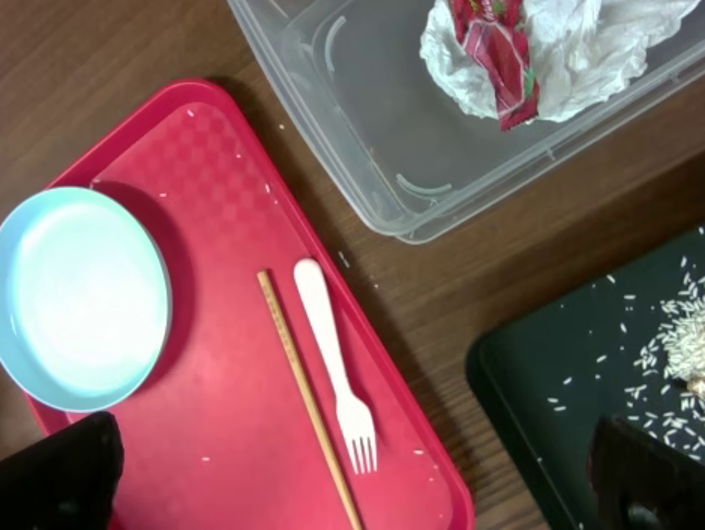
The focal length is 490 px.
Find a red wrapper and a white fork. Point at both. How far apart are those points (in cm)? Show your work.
Red wrapper: pixel (494, 18), depth ≈ 29.6 cm
White fork: pixel (356, 425), depth ≈ 35.7 cm
Offset across the image ≈ 28.2 cm
Depth offset = 35.7 - 29.6 = 6.1 cm
Total distance = √(offset across the image² + depth offset²) = √(28.2² + 6.1²) = 28.9 cm
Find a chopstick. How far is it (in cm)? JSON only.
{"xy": [263, 274], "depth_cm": 37.2}
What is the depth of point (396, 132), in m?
0.35
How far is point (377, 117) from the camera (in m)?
0.35
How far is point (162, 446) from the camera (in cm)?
40.3
